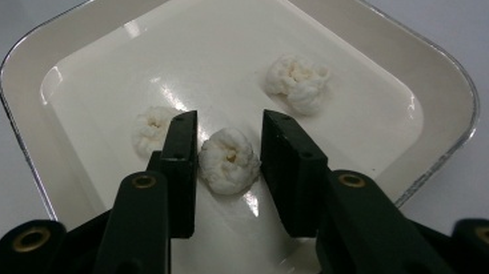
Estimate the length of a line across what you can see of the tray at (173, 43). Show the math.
Actual size ~ 17.7 cm
Edges: (3, 100), (461, 68)
Size in pixels = sqrt((461 - 3)**2 + (100 - 68)**2) = 459 px
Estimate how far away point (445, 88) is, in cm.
10.9
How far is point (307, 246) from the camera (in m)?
0.10
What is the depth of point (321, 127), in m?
0.12
